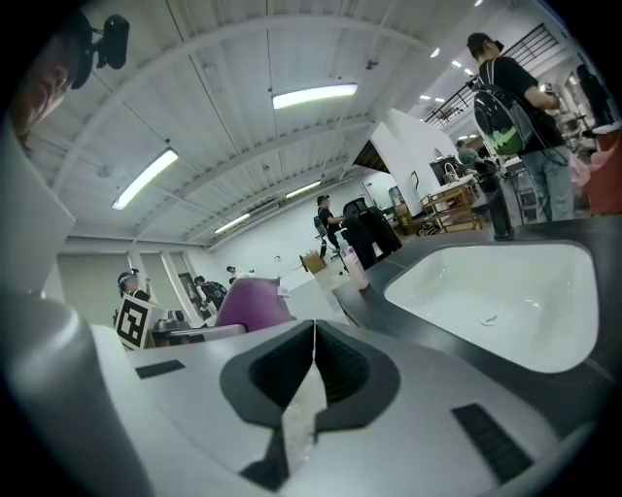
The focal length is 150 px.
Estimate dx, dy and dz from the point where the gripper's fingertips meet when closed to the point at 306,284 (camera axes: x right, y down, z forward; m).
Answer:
(-0.093, 0.390, 1.681)

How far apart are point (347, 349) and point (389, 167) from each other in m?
4.13

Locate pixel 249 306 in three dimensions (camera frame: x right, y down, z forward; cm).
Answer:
(-9.5, 8.3, 19.5)

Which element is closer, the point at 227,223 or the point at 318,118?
the point at 318,118

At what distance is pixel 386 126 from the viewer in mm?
2531

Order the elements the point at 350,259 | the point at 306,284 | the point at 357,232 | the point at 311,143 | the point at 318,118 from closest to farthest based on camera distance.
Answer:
the point at 350,259
the point at 357,232
the point at 306,284
the point at 318,118
the point at 311,143

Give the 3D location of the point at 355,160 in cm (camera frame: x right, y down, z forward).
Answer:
(135.3, -297.0, 437.7)

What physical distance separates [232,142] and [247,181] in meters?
1.31

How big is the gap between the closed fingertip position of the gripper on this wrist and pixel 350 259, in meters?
0.35

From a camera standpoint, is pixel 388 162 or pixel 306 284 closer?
pixel 306 284

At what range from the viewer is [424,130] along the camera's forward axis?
10.048 ft

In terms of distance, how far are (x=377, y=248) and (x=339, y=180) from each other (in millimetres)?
3811

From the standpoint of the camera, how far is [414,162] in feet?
7.35

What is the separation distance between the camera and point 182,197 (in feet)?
6.65

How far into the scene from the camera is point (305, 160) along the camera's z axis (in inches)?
138.42

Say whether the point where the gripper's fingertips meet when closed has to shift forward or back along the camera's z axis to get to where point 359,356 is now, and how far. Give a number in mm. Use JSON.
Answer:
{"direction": "back", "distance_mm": 33}

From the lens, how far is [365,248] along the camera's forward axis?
4.950 ft

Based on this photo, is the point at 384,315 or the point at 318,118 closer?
the point at 384,315

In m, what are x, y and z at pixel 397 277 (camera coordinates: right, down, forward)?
(0.255, 0.086, 0.416)

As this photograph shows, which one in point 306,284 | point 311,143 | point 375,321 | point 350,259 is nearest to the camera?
point 375,321

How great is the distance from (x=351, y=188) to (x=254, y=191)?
3.10 metres

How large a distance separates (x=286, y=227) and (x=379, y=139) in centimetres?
366.3

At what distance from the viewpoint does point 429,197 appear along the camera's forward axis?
6.571 feet

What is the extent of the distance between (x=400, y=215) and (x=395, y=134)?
1933mm

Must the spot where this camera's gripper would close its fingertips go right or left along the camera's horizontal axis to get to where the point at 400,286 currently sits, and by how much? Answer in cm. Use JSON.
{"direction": "right", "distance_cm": 25.5}

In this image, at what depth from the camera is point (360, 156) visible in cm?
418.9

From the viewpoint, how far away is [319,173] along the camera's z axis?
412.0 cm
